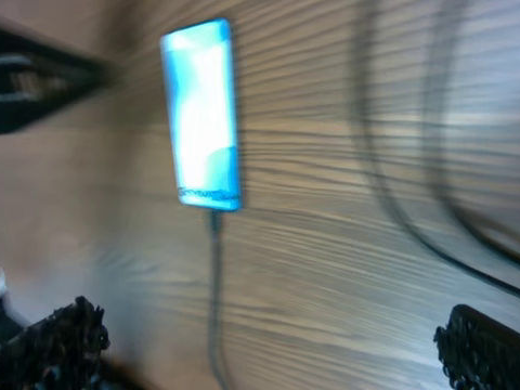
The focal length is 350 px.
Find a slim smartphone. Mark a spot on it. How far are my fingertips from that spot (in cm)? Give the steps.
Where the fingertips would meet: pixel (278, 322), depth ≈ 9.5 cm
Slim smartphone: pixel (196, 47), depth ≈ 29.0 cm
Ahead = object depth - fingertip depth = 29.0 - 9.5 = 19.5 cm
Right of the fingertips ≈ -6.8 cm
Down from the fingertips ≈ -15.6 cm
Straight-line distance = √(ahead² + right² + down²) = √(19.5² + (-6.8)² + (-15.6)²) = 25.9 cm
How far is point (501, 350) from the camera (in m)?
0.072
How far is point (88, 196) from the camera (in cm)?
47.6
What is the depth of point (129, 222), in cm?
42.7
